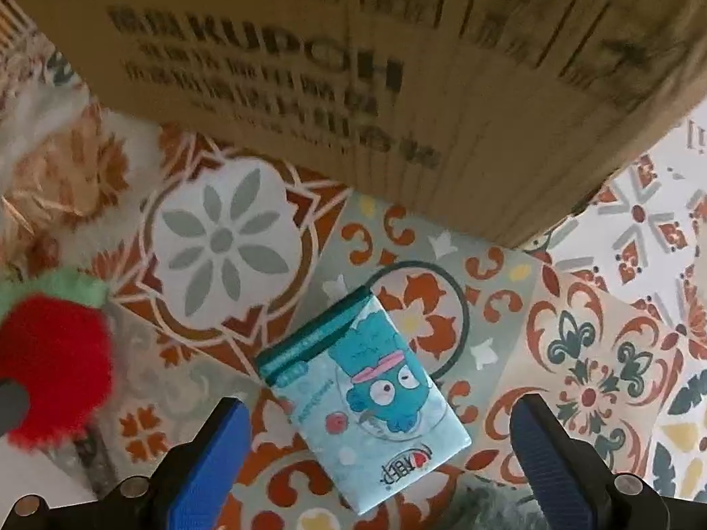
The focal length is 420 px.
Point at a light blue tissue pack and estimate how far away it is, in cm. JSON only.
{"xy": [348, 379], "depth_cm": 14.3}
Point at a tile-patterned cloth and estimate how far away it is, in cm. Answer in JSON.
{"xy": [669, 336], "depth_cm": 17.5}
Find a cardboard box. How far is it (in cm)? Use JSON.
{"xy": [460, 23], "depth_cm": 6.6}
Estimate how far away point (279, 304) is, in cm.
17.4
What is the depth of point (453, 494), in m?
0.162
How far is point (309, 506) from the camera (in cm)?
16.1
